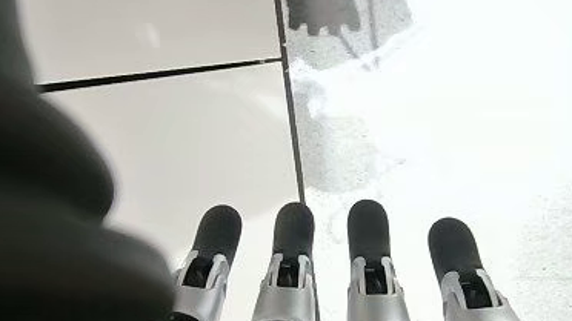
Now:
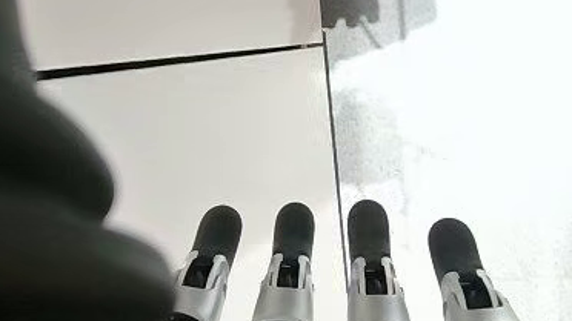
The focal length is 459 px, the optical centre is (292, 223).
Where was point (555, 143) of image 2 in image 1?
[505, 151]
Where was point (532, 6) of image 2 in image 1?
[479, 24]
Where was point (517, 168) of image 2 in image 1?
[471, 175]
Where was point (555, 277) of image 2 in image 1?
[511, 278]
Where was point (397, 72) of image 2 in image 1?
[355, 86]
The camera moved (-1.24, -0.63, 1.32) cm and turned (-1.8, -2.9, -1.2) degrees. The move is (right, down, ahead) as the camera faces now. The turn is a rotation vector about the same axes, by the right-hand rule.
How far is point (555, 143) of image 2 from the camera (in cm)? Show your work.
Same point in image 1: (505, 151)
Lens distortion: small
Without the rotation = (505, 151) rotated by (1.8, 2.9, 1.2) degrees = (537, 139)
Parallax in x = 537 - 555 = -18 px
Pixels from centre = 537 - 292 = 245 px
Depth = (focal length * move right - pixels from centre * move ahead) / parallax = (459 * (-1.24) - 245 * 1.32) / (-18) = (-569.16 - 323.4) / (-18) = -892.56 / (-18) = 49.6 cm
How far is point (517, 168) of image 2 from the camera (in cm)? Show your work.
Same point in image 1: (471, 175)
Lens distortion: small
Without the rotation = (471, 175) rotated by (1.8, 2.9, 1.2) degrees = (500, 163)
Parallax in x = 500 - 517 = -17 px
Pixels from centre = 500 - 292 = 208 px
Depth = (focal length * move right - pixels from centre * move ahead) / parallax = (459 * (-1.24) - 208 * 1.32) / (-17) = (-569.16 - 274.56) / (-17) = -843.72 / (-17) = 49.6 cm
